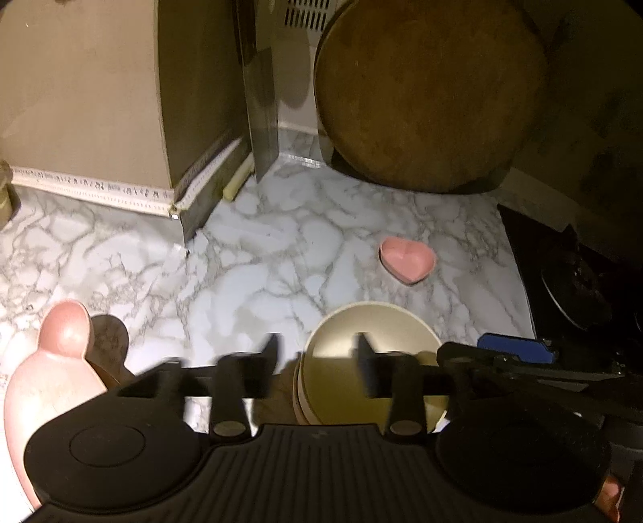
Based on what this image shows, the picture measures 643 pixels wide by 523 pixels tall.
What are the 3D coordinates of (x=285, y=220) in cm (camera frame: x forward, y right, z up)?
(39.5, -4.3, 6.3)

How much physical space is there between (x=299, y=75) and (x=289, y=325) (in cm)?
35.8

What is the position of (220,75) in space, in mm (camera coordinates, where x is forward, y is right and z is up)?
(292, -116, 229)

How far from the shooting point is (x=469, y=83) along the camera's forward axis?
0.321 metres

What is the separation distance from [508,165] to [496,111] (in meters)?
0.242

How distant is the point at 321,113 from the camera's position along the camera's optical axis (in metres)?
0.366

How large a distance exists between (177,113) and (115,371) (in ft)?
0.852

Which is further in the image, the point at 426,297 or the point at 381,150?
the point at 381,150

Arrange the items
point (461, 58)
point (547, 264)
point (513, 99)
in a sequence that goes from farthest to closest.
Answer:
point (547, 264) > point (513, 99) > point (461, 58)

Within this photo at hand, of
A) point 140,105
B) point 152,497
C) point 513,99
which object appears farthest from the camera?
point 513,99

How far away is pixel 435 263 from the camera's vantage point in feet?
1.296

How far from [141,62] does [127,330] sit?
257mm

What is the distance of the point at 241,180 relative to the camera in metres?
0.416

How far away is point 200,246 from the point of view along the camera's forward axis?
1.130 feet

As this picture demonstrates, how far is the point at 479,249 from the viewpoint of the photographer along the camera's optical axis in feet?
1.429

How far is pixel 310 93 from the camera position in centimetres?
40.8

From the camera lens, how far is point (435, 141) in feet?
1.333

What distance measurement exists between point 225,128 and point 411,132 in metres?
0.266

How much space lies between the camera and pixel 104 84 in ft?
0.628

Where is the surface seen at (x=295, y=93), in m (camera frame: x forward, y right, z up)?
(0.412, -0.035, 0.271)

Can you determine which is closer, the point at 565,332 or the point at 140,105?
the point at 140,105

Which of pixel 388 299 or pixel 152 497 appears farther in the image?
pixel 388 299

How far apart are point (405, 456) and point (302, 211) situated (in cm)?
38.1
